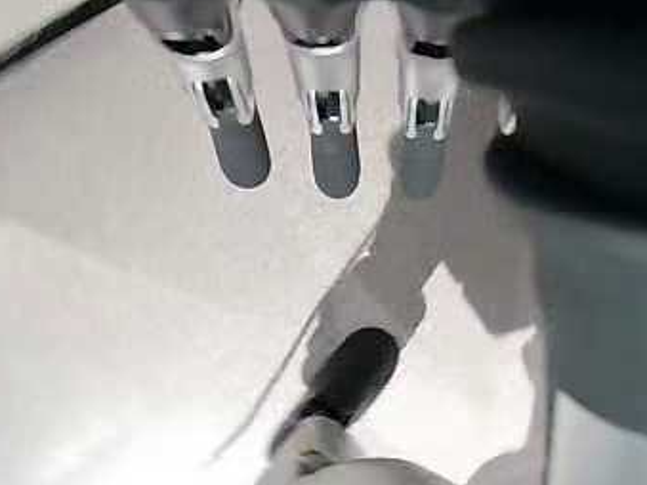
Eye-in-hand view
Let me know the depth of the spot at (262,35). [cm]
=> Around 74.3 cm
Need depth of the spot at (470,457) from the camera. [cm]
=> Around 66.3 cm
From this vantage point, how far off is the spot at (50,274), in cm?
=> Around 67.2 cm
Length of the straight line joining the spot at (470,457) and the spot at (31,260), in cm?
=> Around 54.2 cm
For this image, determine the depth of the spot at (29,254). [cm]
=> Around 67.5 cm
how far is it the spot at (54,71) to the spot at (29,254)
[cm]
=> Around 19.9 cm
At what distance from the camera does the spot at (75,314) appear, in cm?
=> Around 66.3 cm
